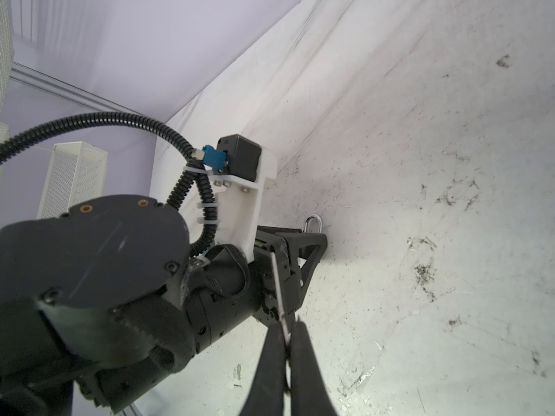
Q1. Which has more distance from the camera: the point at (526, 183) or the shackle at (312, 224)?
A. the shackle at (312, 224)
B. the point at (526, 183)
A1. A.

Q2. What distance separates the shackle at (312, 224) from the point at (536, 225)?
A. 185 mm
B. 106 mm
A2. A.

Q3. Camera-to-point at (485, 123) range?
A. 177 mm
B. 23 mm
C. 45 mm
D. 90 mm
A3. A.

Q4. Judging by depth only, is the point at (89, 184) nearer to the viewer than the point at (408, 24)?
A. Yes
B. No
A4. B.

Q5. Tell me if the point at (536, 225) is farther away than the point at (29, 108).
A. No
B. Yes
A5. A.

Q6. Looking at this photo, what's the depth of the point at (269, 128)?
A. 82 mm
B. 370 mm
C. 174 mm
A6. B.

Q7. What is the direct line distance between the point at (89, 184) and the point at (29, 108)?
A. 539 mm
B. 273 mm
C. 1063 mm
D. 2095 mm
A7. B.

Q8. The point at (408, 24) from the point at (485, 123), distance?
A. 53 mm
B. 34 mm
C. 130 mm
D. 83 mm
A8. C.

